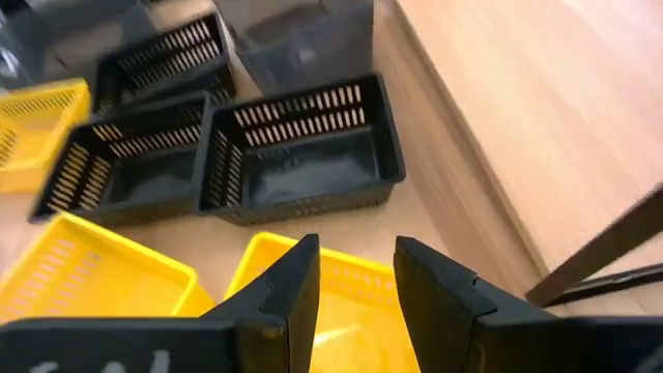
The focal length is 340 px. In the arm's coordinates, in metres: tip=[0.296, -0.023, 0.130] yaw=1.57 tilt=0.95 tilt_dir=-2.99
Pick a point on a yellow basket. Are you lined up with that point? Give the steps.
Yellow basket: at (363, 343)
Going straight down, the gripper lands at: (390, 329)
Error right in the picture ~ -0.019 m
Error up in the picture ~ -0.008 m
Picture right, in the arm's axes = (cos(yaw), sin(yaw)) = (cos(1.57), sin(1.57)) = (0.001, 1.000)
Picture up, in the arm's axes = (-sin(yaw), cos(yaw)) = (-1.000, 0.001)
Move = error right * picture right + error up * picture up = -0.019 * (0.001, 1.000) + (-0.008) * (-1.000, 0.001) = (0.008, -0.019) m
New position = tip + move = (0.296, -0.023) + (0.008, -0.019) = (0.304, -0.042) m
Distance to move = sqrt(0.008**2 + (-0.019)**2) = 0.021 m
Lined up (within 0.02 m)? 0.021 >= 0.02, so no
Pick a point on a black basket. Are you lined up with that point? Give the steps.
Black basket: at (300, 159)
Going straight down, the gripper lands at: (390, 329)
Error right in the picture ~ -0.069 m
Error up in the picture ~ 0.151 m
Picture right, in the arm's axes = (cos(yaw), sin(yaw)) = (cos(1.57), sin(1.57)) = (0.001, 1.000)
Picture up, in the arm's axes = (-sin(yaw), cos(yaw)) = (-1.000, 0.001)
Move = error right * picture right + error up * picture up = -0.069 * (0.001, 1.000) + 0.151 * (-1.000, 0.001) = (-0.151, -0.069) m
New position = tip + move = (0.296, -0.023) + (-0.151, -0.069) = (0.145, -0.092) m
Distance to move = sqrt((-0.151)**2 + (-0.069)**2) = 0.166 m
Lined up (within 0.02 m)? 0.166 >= 0.02, so no
